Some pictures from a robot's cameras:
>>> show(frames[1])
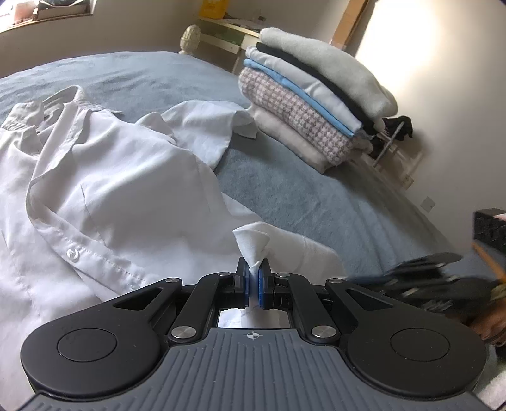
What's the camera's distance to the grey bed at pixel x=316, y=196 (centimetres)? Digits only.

35.9

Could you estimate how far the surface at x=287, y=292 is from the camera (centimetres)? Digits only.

9.6

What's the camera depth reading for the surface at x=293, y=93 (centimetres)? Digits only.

39.9

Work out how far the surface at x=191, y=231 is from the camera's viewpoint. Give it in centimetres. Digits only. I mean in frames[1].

21.7

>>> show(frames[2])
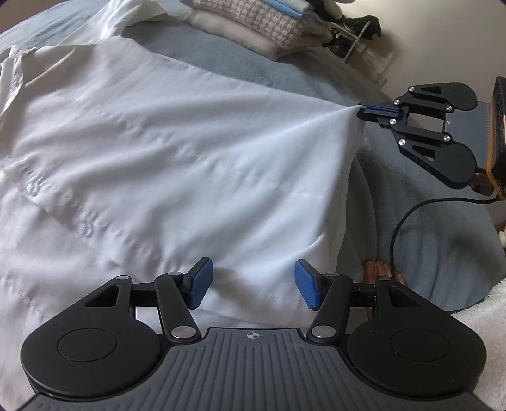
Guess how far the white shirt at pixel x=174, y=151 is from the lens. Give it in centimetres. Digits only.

18.3

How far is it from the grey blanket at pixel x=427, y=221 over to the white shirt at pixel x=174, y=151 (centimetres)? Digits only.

34.5

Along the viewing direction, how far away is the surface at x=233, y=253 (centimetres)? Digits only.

15.8

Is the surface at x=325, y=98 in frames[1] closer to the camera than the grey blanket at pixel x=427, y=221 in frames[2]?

No.

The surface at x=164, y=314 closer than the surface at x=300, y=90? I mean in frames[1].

Yes.

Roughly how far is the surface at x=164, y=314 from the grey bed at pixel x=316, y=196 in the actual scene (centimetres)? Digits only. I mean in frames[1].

31.8

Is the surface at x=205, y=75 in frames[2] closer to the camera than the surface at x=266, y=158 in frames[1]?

Yes.

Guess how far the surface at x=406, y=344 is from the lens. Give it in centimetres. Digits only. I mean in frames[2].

4.8

